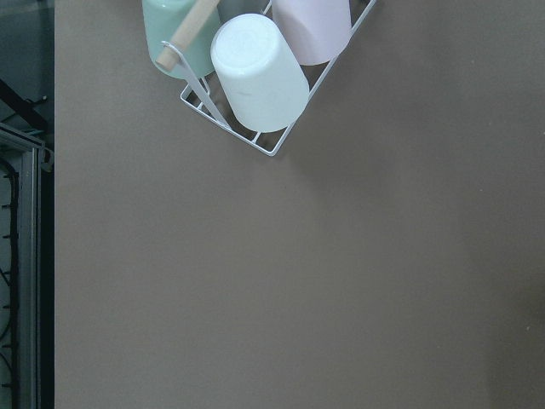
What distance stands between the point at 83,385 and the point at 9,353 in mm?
1059

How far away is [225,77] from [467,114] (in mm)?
279

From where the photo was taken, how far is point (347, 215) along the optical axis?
433mm

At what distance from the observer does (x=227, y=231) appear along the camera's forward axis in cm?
44.7

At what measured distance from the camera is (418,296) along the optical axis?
0.412 metres

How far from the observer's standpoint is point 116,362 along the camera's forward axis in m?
0.441

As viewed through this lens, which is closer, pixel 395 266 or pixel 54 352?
pixel 395 266

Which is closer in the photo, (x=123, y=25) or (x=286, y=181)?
(x=286, y=181)

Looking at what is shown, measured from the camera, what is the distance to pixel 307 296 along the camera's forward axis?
426mm

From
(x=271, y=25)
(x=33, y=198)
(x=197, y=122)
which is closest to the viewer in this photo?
(x=271, y=25)

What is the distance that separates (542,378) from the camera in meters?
0.387

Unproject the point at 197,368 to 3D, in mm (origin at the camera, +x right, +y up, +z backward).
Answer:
(-82, -176, -430)

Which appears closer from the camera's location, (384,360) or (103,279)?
(384,360)

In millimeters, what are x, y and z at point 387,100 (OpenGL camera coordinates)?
(128, 119, -444)

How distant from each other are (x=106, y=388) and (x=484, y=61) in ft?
1.816

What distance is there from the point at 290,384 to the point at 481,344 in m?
0.198

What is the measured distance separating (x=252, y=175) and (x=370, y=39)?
208mm

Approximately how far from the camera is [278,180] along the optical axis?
17.62 inches

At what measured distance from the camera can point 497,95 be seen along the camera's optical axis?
430 millimetres

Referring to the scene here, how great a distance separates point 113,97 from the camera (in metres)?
0.486

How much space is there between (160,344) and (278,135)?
268mm

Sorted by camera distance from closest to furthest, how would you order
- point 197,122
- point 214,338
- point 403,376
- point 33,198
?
point 403,376 < point 214,338 < point 197,122 < point 33,198

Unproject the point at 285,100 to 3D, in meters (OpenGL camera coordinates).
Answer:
(0.011, 0.091, -0.338)
